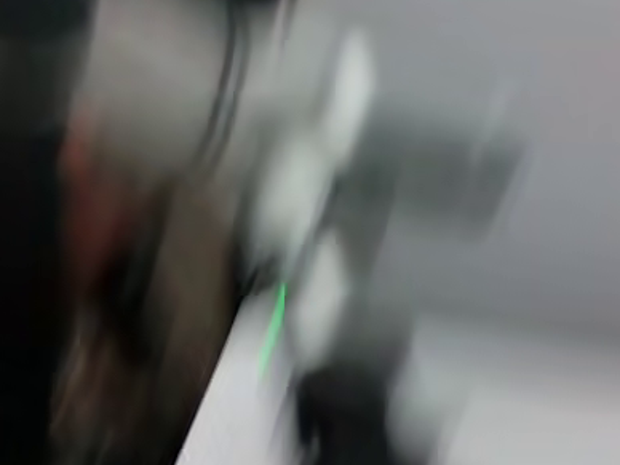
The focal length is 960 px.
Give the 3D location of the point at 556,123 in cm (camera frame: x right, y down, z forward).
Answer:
(20.0, -8.8, 77.7)

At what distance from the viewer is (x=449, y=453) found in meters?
0.736

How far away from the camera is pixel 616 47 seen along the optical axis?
0.738m

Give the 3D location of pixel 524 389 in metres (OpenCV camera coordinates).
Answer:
(0.184, 0.134, 0.824)

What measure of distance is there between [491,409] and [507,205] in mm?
171

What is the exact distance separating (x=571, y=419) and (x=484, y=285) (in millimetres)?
137

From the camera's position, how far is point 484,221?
82.9 centimetres

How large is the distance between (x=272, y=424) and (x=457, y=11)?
35.2 centimetres

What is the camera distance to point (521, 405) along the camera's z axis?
2.615 ft

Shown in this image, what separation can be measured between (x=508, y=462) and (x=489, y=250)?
19.0cm

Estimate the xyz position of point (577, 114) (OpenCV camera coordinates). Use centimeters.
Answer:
(21.4, -9.5, 77.0)

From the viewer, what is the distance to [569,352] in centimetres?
86.1

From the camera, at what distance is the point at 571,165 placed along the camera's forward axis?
78.9cm

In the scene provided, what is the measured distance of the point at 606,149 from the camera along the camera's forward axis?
0.776m

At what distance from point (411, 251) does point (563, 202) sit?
139 mm

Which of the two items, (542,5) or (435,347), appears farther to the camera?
(435,347)

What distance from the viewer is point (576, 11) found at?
0.734m

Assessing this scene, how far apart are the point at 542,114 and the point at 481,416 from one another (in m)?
0.249

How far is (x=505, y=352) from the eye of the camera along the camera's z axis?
34.38 inches

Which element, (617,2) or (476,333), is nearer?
(617,2)
